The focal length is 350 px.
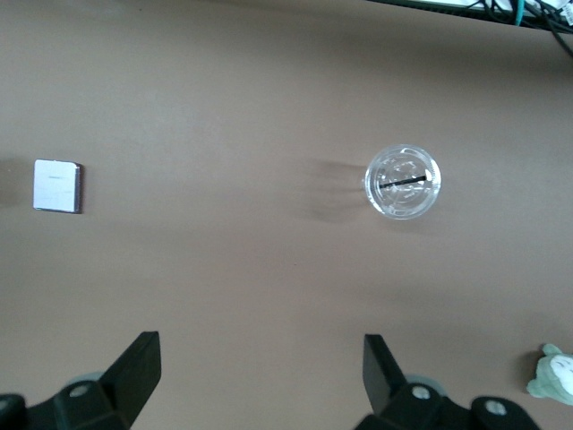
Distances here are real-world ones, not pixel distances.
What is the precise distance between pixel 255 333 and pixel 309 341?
9.6cm

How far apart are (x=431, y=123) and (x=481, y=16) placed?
0.663ft

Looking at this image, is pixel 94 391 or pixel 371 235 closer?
pixel 94 391

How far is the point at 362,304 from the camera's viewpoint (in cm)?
60.6

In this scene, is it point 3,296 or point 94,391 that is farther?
point 3,296

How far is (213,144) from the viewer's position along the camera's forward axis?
595 mm

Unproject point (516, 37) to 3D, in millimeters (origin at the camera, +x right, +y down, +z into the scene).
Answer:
(380, -299, 573)

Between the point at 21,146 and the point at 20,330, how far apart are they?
330 mm

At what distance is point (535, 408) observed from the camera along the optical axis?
61.1 cm

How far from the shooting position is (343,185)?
23.41 inches

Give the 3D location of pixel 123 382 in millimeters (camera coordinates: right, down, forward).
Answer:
(-56, 56, 116)

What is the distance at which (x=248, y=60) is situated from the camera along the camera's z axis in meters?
0.585

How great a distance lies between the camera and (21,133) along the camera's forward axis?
23.63 inches

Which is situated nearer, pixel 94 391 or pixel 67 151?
pixel 94 391

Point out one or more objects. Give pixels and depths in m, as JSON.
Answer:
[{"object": "phone", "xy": [56, 187], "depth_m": 0.588}]

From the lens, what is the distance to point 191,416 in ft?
2.054

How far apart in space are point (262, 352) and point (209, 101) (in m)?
0.448

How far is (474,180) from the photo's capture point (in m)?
0.589
